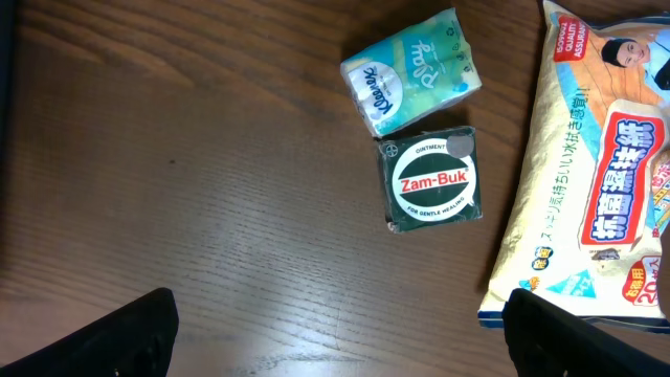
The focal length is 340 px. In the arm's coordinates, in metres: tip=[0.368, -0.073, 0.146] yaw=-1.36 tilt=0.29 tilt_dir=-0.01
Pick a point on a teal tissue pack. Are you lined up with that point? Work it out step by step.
Teal tissue pack: at (410, 74)
Where the gripper would land: (322, 198)
Error right in the picture ≈ 0.051 m
Error up in the picture ≈ 0.082 m
Picture right, in the arm's axes = (cos(yaw), sin(yaw)) = (cos(-1.36), sin(-1.36)) = (0.209, -0.978)
Picture up, in the arm's axes = (-sin(yaw), cos(yaw)) = (0.978, 0.209)
Move = error right × picture right + error up × picture up = 0.051 × (0.209, -0.978) + 0.082 × (0.978, 0.209) = (0.091, -0.033) m
Goal = tip + move = (0.368, -0.073) + (0.091, -0.033) = (0.459, -0.106) m
Distance to move = √(0.091² + (-0.033)²) = 0.097 m
Lined up (within 0.02 m)? 0.097 ≥ 0.02, so no
